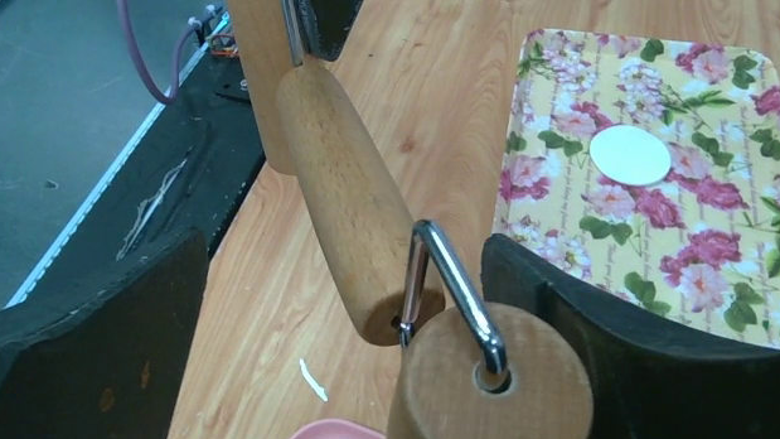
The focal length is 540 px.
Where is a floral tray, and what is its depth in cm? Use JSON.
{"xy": [693, 244], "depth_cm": 38.6}
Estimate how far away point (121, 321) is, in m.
0.096
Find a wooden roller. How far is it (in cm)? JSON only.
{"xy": [319, 144], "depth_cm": 13.6}
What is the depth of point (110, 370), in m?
0.092
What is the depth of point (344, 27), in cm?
18.7
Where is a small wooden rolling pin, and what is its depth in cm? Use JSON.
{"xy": [470, 434], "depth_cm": 6.5}
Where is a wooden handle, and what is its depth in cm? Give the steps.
Location: (355, 206)
Opposite edges: (312, 216), (395, 184)
Apparent size = √((395 − 312)² + (216 − 184)²) = 89 px
True size ≈ 2.1 cm
Depth = focal length × true size / apparent size = 540 × 2.1 / 89 = 12.7 cm
